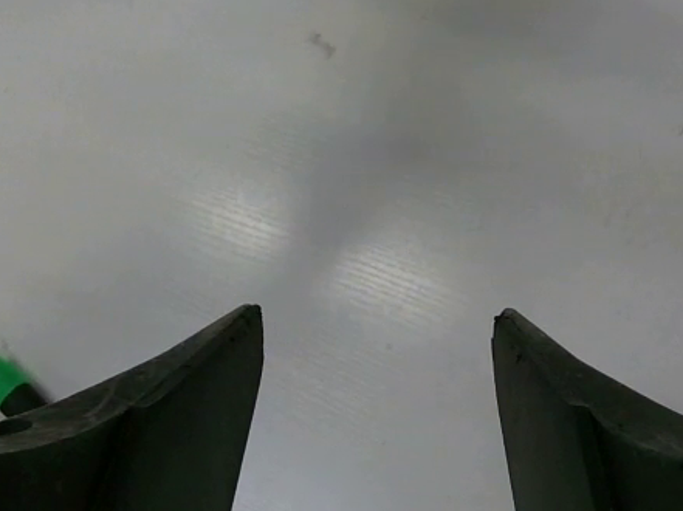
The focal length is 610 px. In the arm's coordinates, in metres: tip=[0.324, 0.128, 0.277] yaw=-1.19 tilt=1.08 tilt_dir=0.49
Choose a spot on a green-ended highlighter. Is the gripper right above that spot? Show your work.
Green-ended highlighter: pixel (5, 380)
Spot straight below the gripper: (474, 348)
Offset right in the picture: about -0.349 m
Offset up in the picture: about -0.025 m
Picture right, in the arm's axes = (cos(yaw), sin(yaw)) = (cos(-1.19), sin(-1.19)) = (0.372, -0.928)
Picture up, in the arm's axes = (-sin(yaw), cos(yaw)) = (0.928, 0.372)
Move = offset right * picture right + offset up * picture up = -0.349 * (0.372, -0.928) + (-0.025) * (0.928, 0.372) = (-0.153, 0.315) m
New position = tip + move = (0.324, 0.128) + (-0.153, 0.315) = (0.171, 0.443) m
Length of the move = sqrt((-0.153)^2 + 0.315^2) = 0.350 m
Lined up (within 0.02 m)? 0.350 >= 0.02, so no
